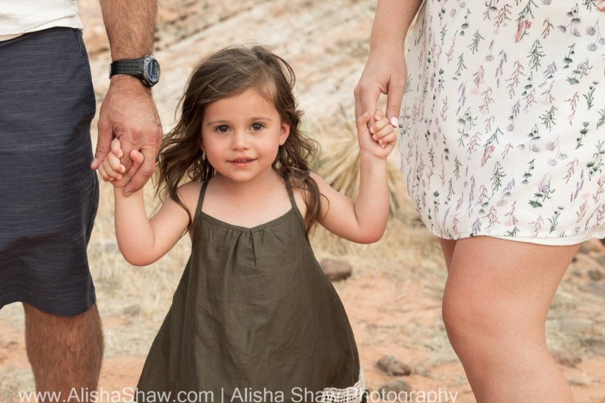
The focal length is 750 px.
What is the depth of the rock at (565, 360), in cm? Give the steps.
Endpoints: (550, 351), (580, 362)
Real span ~ 15.1 cm
Span in pixels = sqrt((580 - 550)**2 + (362 - 351)**2) = 32 px
Depth = focal length * real span / span in pixels = 750 * 15.1 / 32 = 353.9 cm
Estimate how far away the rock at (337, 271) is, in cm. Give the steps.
Endpoints: (321, 268), (352, 268)
Real span ~ 19.0 cm
Span in pixels = 352 - 321 = 31 px
Depth = focal length * real span / span in pixels = 750 * 19.0 / 31 = 459.7 cm
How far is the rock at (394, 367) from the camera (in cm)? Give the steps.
Endpoints: (379, 359), (409, 375)
Real span ~ 15.5 cm
Span in pixels = sqrt((409 - 379)**2 + (375 - 359)**2) = 34 px
Depth = focal length * real span / span in pixels = 750 * 15.5 / 34 = 341.9 cm
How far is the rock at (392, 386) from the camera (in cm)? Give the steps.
Endpoints: (378, 390), (410, 385)
Real span ~ 13.8 cm
Span in pixels = sqrt((410 - 378)**2 + (390 - 385)**2) = 32 px
Depth = focal length * real span / span in pixels = 750 * 13.8 / 32 = 323.4 cm
